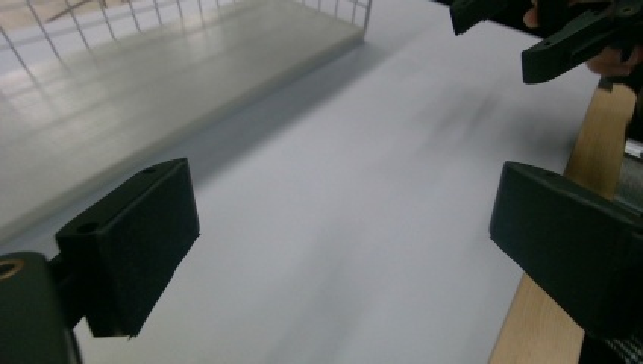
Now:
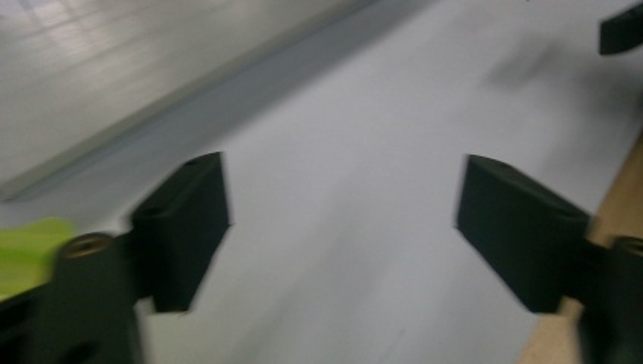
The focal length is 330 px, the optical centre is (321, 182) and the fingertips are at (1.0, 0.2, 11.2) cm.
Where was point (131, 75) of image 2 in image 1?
[93, 138]
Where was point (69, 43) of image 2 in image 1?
[29, 110]
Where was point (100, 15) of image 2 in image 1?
[64, 83]
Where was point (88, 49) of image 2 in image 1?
[49, 115]
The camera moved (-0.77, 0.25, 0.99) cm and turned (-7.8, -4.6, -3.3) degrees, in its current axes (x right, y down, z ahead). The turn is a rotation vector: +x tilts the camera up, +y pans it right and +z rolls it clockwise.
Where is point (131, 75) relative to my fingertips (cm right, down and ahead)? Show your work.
Same point in image 1: (93, 138)
Lens distortion: small
Without the rotation = (93, 138) rotated by (7.8, 4.6, 3.3) degrees = (128, 82)
Shift in y = 82 - 75 = 7 px, too small to triangulate
Depth by eye: about 21.8 cm
Right of the camera: about -12.7 cm
Down from the camera: about -7.2 cm
From the fingertips = (right, down, depth) - fingertips = (-12.7, -7.2, 21.8) - (1.0, 0.2, 11.2) = (-13.7, -7.4, 10.6) cm
Would closing now pinch that exact spot? no
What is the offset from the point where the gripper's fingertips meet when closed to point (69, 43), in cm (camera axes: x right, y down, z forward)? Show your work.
Same point in image 1: (29, 110)
Lens distortion: small
Without the rotation = (29, 110) rotated by (7.8, 4.6, 3.3) degrees = (68, 52)
Shift in y = 52 - 43 = 9 px, too small to triangulate
Depth by eye: about 23.3 cm
Right of the camera: about -18.0 cm
Down from the camera: about -9.9 cm
From the fingertips = (right, down, depth) - fingertips = (-18.0, -9.9, 23.3) - (1.0, 0.2, 11.2) = (-19.0, -10.1, 12.1) cm
Would closing now pinch that exact spot? no
